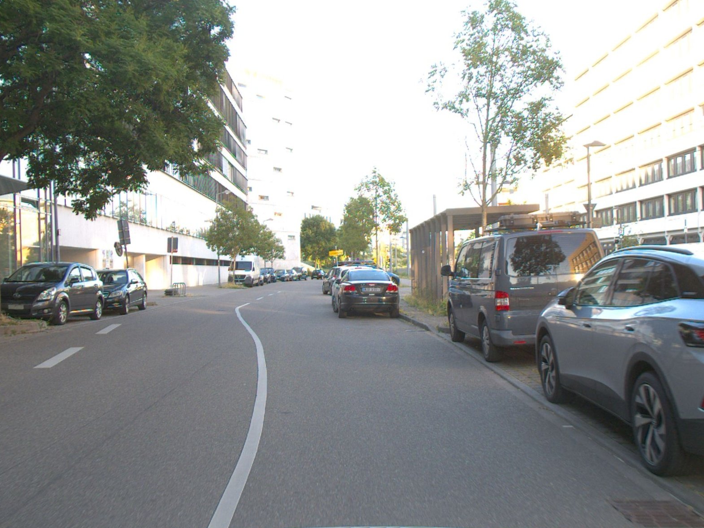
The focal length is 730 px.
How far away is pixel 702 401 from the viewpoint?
4.73 metres

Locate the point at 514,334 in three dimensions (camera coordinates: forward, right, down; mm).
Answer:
(10592, 2369, 976)

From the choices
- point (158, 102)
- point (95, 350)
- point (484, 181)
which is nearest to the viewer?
point (95, 350)

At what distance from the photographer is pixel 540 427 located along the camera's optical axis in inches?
270

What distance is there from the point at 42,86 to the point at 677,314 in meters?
16.4

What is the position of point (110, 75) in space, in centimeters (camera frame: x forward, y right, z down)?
(1400, -465, -347)

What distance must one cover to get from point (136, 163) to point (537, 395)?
1410cm

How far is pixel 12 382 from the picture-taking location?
31.4ft

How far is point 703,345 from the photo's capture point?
471cm

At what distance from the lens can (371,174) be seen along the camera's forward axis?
4408cm

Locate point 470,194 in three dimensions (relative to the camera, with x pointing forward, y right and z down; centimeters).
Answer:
(1698, 277, -154)

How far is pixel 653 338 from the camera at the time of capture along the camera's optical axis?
537 cm

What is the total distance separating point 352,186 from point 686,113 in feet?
111

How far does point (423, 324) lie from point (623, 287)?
11.7 meters

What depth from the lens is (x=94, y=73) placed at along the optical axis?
1387 centimetres

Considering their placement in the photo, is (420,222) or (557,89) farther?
(420,222)

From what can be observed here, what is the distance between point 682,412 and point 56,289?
16.6m

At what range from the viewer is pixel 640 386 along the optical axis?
569 centimetres

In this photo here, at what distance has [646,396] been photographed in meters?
4.80

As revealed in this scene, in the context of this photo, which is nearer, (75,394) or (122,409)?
(122,409)

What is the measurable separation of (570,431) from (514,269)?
13.8ft

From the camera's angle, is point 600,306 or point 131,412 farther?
point 131,412

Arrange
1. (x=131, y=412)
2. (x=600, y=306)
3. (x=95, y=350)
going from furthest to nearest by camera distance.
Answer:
(x=95, y=350) → (x=131, y=412) → (x=600, y=306)
